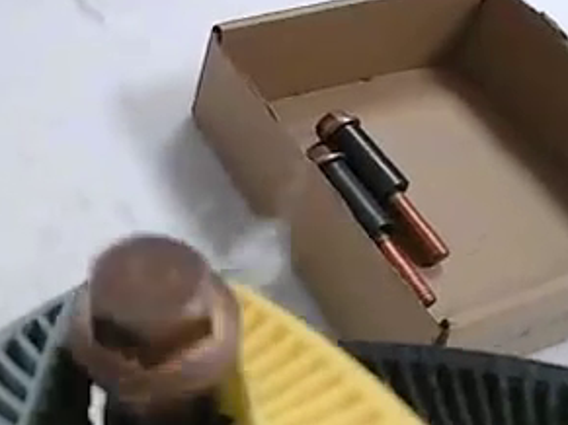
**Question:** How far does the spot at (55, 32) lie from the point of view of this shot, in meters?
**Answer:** It's roughly 0.406 meters from the lens.

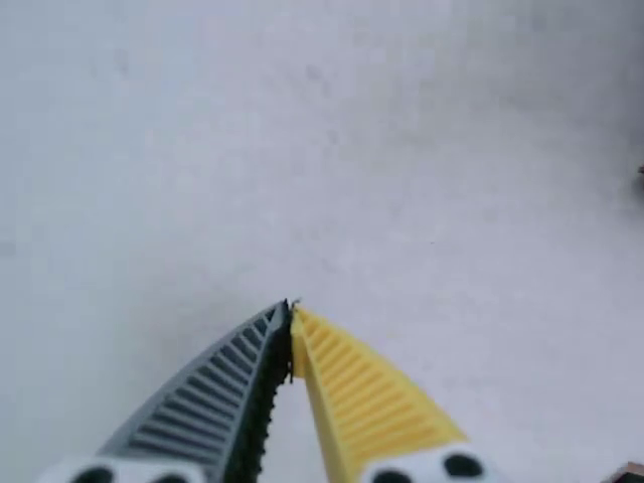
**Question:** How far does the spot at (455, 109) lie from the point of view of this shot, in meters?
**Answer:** It's roughly 0.211 meters from the lens.

